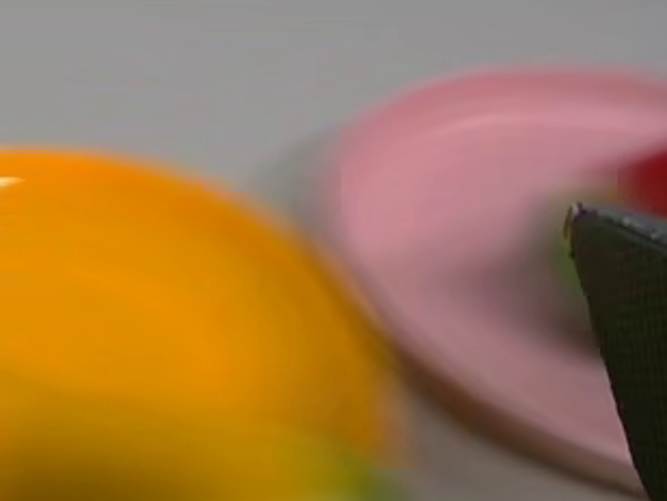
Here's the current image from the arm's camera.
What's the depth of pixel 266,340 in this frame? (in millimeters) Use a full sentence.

Pixel 266,340 is at a depth of 233 millimeters.

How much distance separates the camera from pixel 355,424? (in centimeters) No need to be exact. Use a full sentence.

The camera sees pixel 355,424 at a depth of 21 centimeters.

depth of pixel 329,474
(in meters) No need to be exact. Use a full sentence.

The depth of pixel 329,474 is 0.20 meters.

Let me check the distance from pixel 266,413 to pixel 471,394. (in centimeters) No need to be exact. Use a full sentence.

The distance separating pixel 266,413 and pixel 471,394 is roughly 5 centimeters.

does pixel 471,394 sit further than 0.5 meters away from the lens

No

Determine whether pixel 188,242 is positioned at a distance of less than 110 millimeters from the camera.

No

